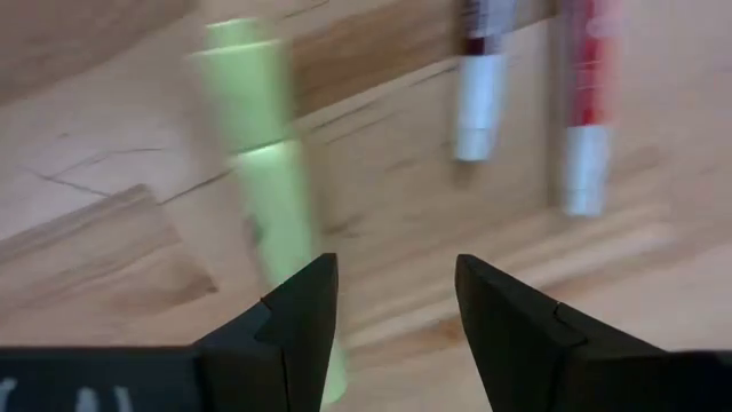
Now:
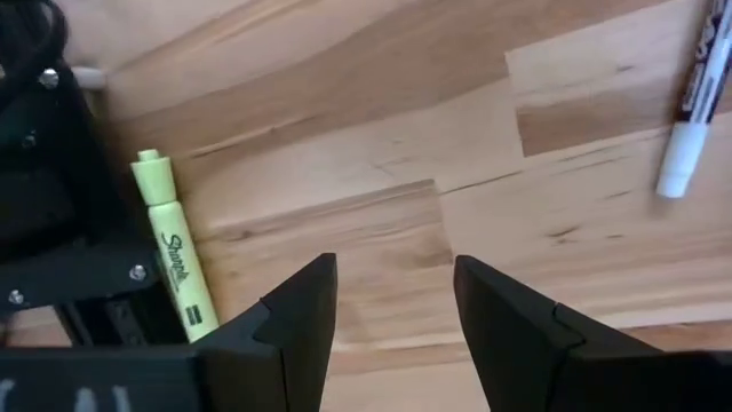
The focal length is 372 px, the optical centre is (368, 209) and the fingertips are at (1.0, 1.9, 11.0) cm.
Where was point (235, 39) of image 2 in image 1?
out of view
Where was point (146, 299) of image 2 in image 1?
out of view
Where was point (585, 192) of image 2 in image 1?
[361, 168]
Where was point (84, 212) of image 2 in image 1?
out of view
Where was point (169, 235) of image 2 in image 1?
out of view
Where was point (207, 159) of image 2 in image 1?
out of view
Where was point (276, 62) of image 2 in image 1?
out of view
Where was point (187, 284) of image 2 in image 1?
out of view
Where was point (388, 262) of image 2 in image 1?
[127, 308]
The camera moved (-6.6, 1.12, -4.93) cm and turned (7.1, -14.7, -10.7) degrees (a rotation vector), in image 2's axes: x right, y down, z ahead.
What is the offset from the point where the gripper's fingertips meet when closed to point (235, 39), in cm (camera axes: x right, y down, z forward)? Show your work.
Match in image 1: out of view, so can't triangulate
Depth: about 17.6 cm
Right of the camera = (x - centre x) * depth / focal length = (235 - 368) * 17.6 / 372 = -6.3 cm
Down from the camera = (y - centre y) * depth / focal length = (39 - 209) * 17.6 / 372 = -8.0 cm
Offset = (right, down, depth) - fingertips = (-6.3, -8.0, 17.6) - (1.0, 1.9, 11.0) = (-7.3, -9.9, 6.6) cm
Would closing now pinch that exact spot? no
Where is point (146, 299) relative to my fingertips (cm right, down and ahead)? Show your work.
Match in image 1: out of view, so can't triangulate
Depth: about 21.7 cm
Right of the camera: about -13.1 cm
Down from the camera: about 5.3 cm
Offset = (right, down, depth) - fingertips = (-13.1, 5.3, 21.7) - (1.0, 1.9, 11.0) = (-14.1, 3.4, 10.7) cm
Would closing now pinch that exact spot? no
